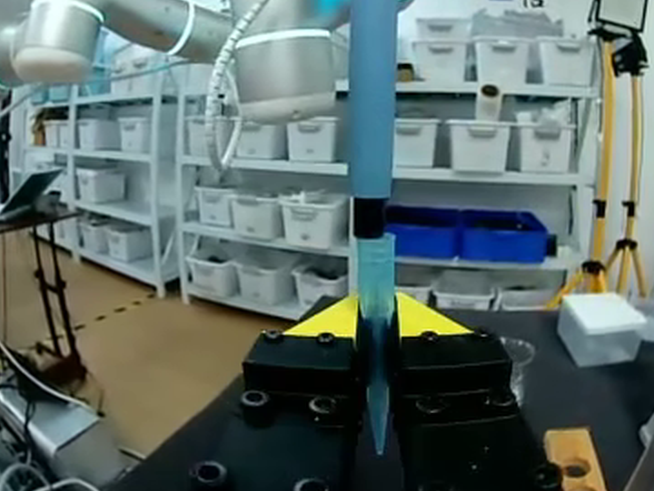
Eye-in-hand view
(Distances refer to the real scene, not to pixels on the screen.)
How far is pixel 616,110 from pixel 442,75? about 1.16 m
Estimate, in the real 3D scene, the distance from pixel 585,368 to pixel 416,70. about 1.67 m
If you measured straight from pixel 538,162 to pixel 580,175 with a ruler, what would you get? about 0.22 m
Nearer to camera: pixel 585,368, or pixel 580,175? pixel 585,368
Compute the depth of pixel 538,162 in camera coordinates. about 1.54 m
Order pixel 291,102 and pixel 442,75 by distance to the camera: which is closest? pixel 291,102
